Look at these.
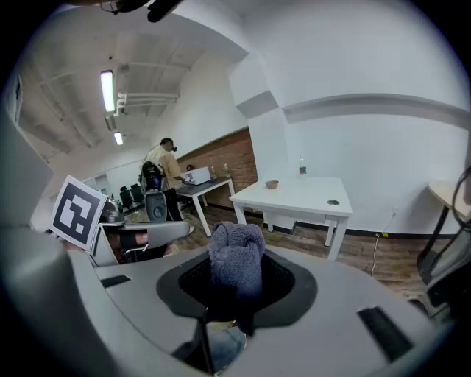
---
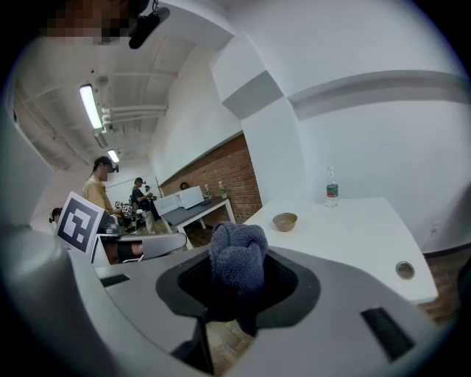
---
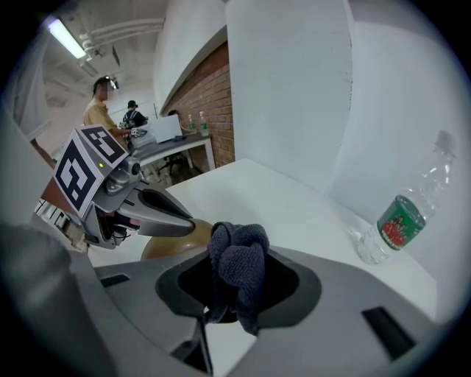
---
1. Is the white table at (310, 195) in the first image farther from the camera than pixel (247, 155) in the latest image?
Yes.
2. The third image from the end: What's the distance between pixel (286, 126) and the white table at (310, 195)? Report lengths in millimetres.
791 millimetres.
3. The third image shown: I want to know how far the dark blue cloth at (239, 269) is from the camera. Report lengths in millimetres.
69 millimetres.
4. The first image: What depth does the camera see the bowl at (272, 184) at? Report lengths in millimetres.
877 millimetres.
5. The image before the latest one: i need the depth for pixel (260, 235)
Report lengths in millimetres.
84 millimetres.
